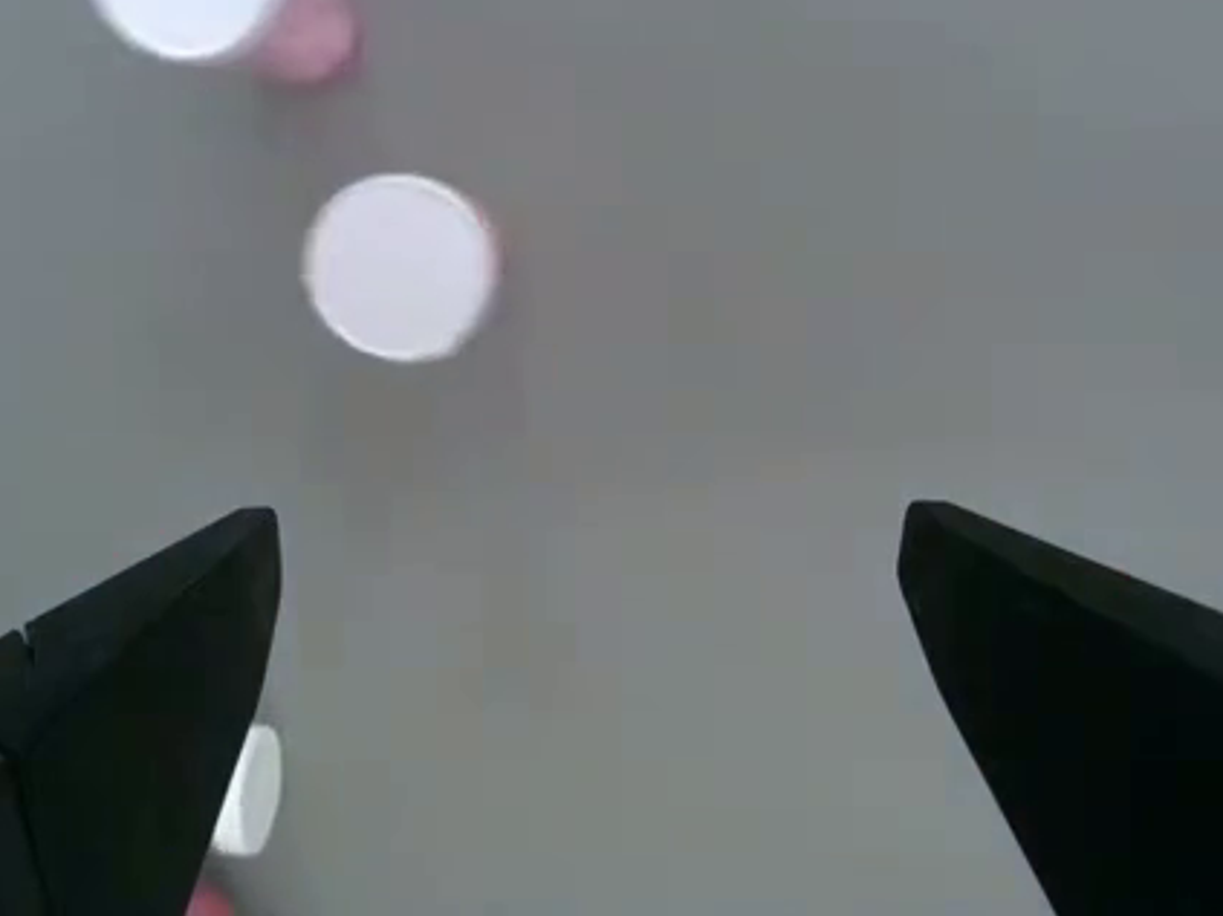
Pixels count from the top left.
**Question:** So how far away from us is the white cap @ (403, 244) in this picture?
(a) 83 mm (b) 204 mm (c) 130 mm
**Answer:** c

**Question:** width check, the white cap @ (403, 244) vs 40 mm: is it wider
(a) No (b) Yes
**Answer:** a

